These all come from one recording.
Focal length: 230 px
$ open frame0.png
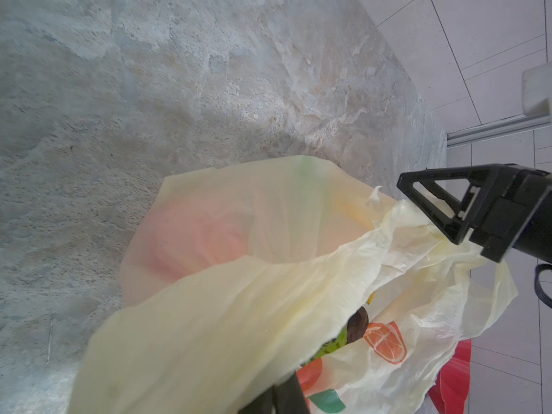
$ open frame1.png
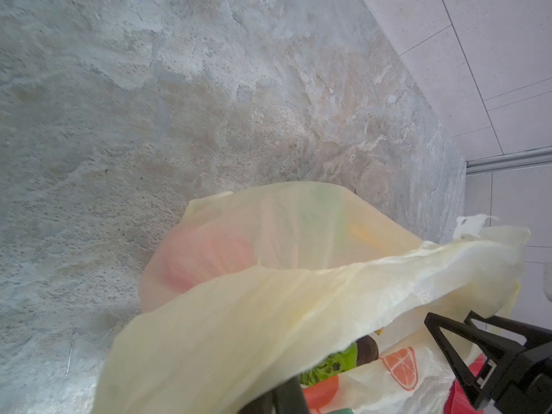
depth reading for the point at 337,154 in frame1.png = 30.7 centimeters
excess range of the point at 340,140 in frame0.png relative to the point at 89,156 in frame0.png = 18.6 centimeters
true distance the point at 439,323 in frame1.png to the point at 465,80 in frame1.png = 47.9 centimeters
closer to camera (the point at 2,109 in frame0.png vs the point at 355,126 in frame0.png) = the point at 2,109 in frame0.png
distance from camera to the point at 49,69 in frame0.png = 13.8 centimeters
